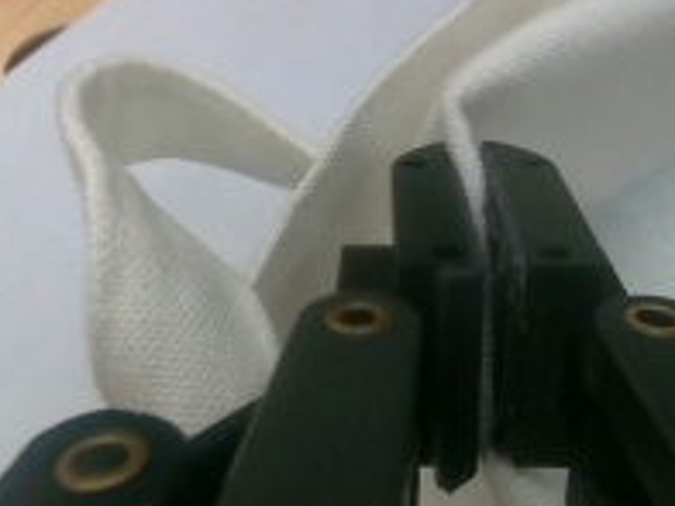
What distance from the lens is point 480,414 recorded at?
0.09 meters

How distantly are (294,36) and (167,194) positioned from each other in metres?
0.09

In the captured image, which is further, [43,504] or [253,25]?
[253,25]

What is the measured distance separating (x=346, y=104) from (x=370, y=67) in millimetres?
23

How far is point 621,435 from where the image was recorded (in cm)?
6.6

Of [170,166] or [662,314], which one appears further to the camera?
[170,166]

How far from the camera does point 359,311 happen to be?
79mm

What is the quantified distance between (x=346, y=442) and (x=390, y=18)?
0.903 feet

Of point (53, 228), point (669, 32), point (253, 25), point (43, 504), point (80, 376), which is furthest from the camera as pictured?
point (253, 25)

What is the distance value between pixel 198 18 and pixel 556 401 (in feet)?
0.94

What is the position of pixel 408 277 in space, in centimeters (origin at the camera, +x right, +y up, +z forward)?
(0.8, -0.3, 8.5)

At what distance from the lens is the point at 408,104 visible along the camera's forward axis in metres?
0.13

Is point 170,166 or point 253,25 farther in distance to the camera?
point 253,25

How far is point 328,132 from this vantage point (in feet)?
0.91

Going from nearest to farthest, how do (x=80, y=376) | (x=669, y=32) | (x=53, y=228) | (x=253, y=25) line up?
1. (x=669, y=32)
2. (x=80, y=376)
3. (x=53, y=228)
4. (x=253, y=25)

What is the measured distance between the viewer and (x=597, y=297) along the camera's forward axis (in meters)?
0.08

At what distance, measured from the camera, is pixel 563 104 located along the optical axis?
0.354 ft

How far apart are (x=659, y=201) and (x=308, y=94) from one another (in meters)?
0.19

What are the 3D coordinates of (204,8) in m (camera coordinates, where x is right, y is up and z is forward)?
(-0.056, 0.105, 0.334)

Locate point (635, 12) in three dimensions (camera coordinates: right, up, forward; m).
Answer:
(0.042, 0.034, 0.103)

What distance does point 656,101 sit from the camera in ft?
0.36

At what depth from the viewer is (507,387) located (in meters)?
0.09

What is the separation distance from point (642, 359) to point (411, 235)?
0.03 meters
